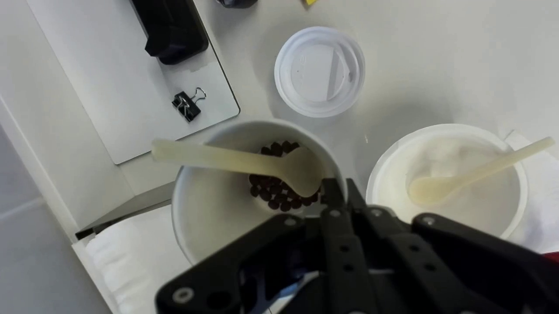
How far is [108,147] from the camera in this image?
44.1 centimetres

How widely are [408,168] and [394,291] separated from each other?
1.022 feet

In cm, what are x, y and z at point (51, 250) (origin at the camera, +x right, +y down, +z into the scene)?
(-26.0, 10.4, 36.2)

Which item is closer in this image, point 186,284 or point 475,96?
point 186,284

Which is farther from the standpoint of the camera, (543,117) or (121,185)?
(121,185)

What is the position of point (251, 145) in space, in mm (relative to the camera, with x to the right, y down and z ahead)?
(-20, -9, 208)

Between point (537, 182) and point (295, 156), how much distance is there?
327 millimetres

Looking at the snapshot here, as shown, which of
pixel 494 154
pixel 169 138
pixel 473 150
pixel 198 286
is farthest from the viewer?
pixel 169 138

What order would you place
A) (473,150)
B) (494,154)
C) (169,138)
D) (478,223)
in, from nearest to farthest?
(494,154) < (473,150) < (478,223) < (169,138)

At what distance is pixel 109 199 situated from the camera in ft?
1.355

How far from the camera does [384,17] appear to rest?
1.122 feet

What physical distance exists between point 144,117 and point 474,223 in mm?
427

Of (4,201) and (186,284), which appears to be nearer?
(186,284)

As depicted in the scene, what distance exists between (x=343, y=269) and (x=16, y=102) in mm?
410

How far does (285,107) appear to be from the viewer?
387 mm

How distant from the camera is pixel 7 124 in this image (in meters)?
0.338

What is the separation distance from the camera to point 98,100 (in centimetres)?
42.5

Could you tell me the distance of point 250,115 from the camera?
1.306 ft

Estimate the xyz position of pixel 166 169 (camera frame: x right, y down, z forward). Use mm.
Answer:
(-157, 14, 438)

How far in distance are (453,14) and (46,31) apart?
0.487m

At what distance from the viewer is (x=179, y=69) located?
39.2 centimetres

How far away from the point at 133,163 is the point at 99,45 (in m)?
0.157

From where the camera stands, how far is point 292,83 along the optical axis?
359 millimetres
